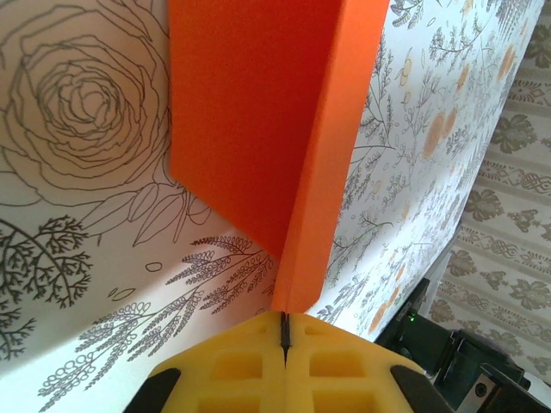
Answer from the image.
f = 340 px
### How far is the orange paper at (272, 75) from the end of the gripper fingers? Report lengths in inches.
Distance is 2.6 in.

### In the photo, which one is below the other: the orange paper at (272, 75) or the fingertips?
In the photo, the fingertips are below the orange paper at (272, 75).

